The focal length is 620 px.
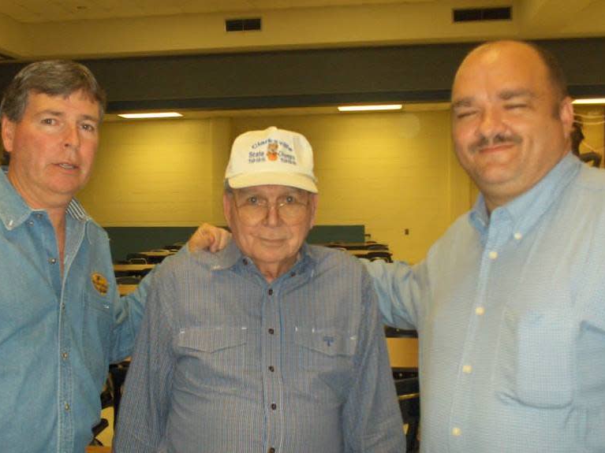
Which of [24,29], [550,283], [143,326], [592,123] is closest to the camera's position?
[550,283]

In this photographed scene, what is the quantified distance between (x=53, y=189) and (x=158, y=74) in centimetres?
651

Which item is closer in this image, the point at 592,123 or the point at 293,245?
the point at 293,245

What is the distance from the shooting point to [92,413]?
5.69ft

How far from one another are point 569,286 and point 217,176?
10.4 meters

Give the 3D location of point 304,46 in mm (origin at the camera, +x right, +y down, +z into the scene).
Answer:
(26, -2172, 7479)

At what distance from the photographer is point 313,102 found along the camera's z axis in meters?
7.72

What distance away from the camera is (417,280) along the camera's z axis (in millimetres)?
2133

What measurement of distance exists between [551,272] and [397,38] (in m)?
6.22

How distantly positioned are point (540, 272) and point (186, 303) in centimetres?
95

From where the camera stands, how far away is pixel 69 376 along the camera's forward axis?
1649mm

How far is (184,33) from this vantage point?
7451mm

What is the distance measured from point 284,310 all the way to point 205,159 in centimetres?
1037

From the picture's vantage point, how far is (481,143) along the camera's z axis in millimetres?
1661

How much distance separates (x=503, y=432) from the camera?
151cm

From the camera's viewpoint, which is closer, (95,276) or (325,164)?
(95,276)

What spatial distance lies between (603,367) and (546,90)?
0.71m

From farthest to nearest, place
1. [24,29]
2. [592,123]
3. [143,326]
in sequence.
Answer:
[592,123] > [24,29] > [143,326]

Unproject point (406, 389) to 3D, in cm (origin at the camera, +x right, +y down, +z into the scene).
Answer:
(40, 64, 244)

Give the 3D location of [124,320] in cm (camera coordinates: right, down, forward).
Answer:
(-61, 32, 209)

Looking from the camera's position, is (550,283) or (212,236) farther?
(212,236)

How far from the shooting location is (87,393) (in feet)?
5.66

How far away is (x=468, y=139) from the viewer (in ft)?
5.55
